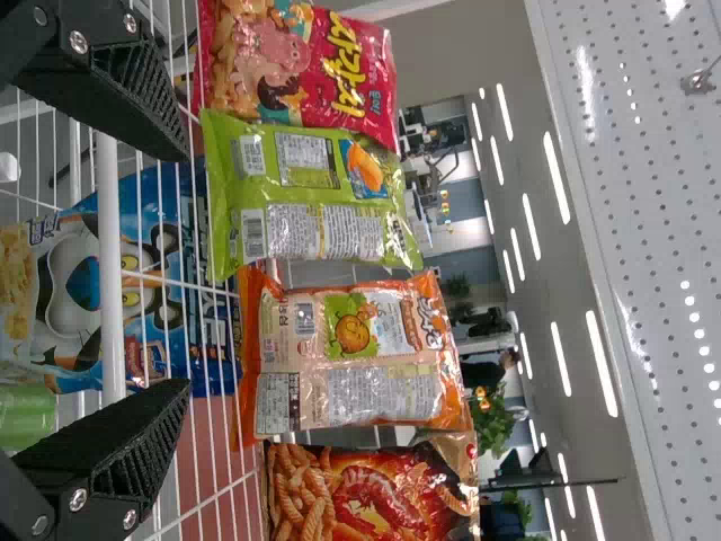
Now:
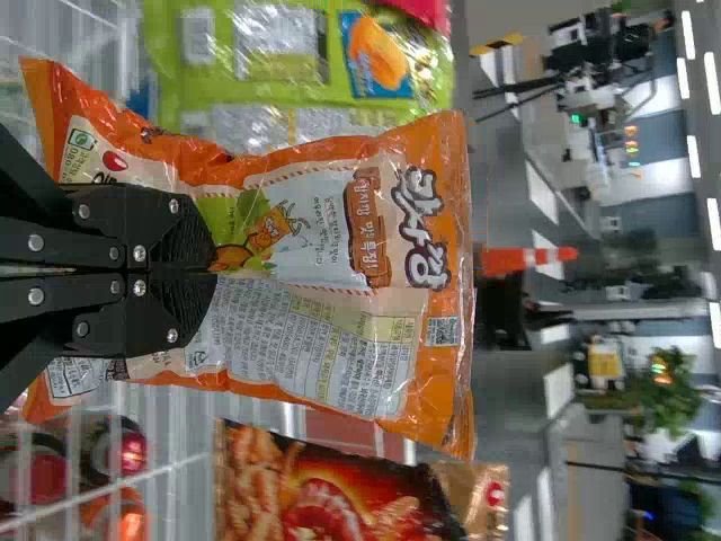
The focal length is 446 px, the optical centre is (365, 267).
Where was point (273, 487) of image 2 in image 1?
[321, 478]
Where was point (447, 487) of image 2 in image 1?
[443, 452]
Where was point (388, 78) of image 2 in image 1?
[371, 182]
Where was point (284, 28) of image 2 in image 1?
[306, 146]
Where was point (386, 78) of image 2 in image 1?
[371, 182]
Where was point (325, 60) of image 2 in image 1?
[333, 169]
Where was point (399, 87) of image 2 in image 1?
[379, 188]
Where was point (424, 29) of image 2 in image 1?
[385, 149]
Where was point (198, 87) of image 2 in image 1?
[252, 184]
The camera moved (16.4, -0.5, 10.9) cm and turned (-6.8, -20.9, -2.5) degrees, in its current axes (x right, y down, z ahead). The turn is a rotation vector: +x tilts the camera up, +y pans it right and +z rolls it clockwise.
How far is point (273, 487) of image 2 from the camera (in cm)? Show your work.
Match in image 1: (321, 478)
Lens distortion: small
Without the rotation = (321, 478) rotated by (6.8, 20.9, 2.5) degrees = (477, 422)
Disparity in x = 477 - 273 = 204 px
Pixels from centre = 477 - 365 = 112 px
Depth = (focal length * move right - pixels from centre * move ahead) / disparity = (446 * 16.4 - 112 * 10.9) / 204 = (7314.4 - 1220.8) / 204 = 6093.6 / 204 = 29.9 cm
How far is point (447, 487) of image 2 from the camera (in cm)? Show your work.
Match in image 1: (443, 452)
Lens distortion: small
Without the rotation = (443, 452) rotated by (6.8, 20.9, 2.5) degrees = (614, 420)
Disparity in x = 614 - 447 = 167 px
Pixels from centre = 614 - 365 = 249 px
Depth = (focal length * move right - pixels from centre * move ahead) / disparity = (446 * 16.4 - 249 * 10.9) / 167 = (7314.4 - 2714.1) / 167 = 4600.3 / 167 = 27.5 cm
